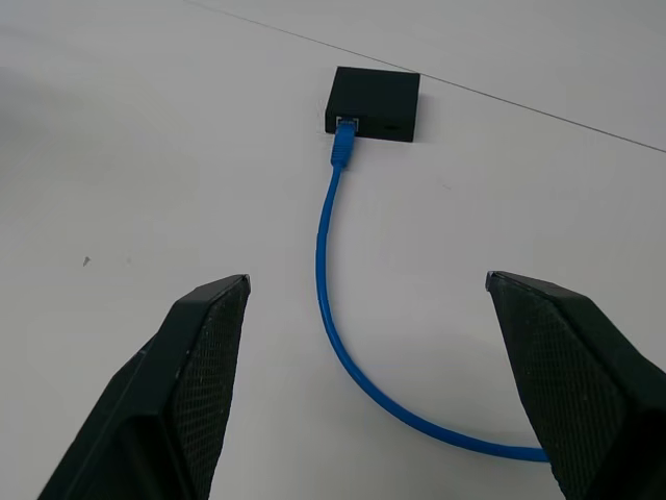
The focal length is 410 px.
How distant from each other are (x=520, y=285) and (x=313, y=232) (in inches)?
6.46

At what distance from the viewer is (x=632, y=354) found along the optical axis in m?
0.064

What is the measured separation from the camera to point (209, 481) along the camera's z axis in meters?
0.072

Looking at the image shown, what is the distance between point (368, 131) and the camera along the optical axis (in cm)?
27.2

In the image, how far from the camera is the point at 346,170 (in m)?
0.267

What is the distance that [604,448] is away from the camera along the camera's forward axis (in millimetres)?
61

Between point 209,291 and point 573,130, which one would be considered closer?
point 209,291

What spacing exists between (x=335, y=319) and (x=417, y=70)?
214 mm

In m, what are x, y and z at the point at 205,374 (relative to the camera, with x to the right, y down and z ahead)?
(-0.021, 0.021, 0.070)

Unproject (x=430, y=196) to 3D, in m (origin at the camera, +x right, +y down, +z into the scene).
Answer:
(0.064, -0.033, 0.257)

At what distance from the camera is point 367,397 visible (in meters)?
0.183

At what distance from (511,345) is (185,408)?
69 mm

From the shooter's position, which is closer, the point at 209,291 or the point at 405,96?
the point at 209,291

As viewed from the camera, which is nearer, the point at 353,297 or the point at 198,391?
the point at 198,391

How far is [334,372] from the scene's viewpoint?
0.628 feet

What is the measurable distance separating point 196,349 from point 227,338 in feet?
0.055

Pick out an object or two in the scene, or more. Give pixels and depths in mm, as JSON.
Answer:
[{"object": "box", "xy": [374, 103], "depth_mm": 268}]

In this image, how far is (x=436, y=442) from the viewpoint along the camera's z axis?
16.5 centimetres
